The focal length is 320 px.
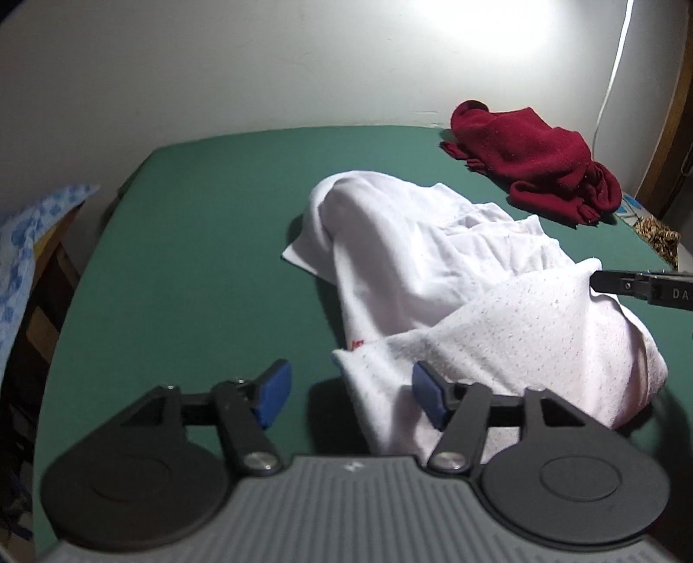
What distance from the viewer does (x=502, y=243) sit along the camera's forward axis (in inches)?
10.54

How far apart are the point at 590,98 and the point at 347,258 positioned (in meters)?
0.955

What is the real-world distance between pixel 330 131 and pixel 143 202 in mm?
350

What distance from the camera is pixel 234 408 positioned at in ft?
0.277

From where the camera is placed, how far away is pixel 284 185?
37.9 cm

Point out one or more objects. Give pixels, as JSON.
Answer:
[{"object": "white garment", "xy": [454, 276]}]

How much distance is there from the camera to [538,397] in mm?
87

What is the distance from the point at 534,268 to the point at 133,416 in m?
0.296

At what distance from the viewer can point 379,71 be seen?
20.15 inches

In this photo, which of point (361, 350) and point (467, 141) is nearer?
point (361, 350)

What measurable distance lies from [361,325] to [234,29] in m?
0.529

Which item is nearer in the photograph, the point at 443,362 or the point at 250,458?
the point at 250,458

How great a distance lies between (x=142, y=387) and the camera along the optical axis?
17.9 cm

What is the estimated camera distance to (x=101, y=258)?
0.867 ft

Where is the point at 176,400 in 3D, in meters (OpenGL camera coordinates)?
(-0.056, -0.035, -0.086)

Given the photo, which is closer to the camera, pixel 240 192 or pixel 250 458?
pixel 250 458

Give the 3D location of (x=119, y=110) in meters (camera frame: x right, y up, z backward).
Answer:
(-0.430, 0.324, -0.400)

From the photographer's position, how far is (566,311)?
0.188 metres
